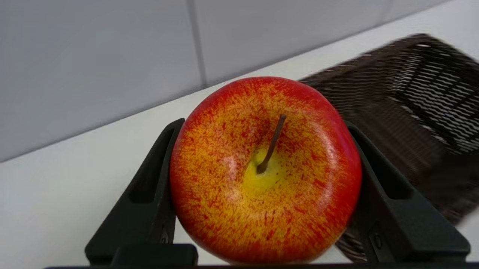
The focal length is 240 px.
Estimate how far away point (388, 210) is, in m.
0.071
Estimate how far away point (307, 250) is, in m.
0.072
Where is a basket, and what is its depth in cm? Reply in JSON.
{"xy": [403, 90], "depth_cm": 38.8}
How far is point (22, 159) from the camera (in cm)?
35.1
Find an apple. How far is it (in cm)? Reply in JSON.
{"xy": [265, 213], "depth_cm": 7.3}
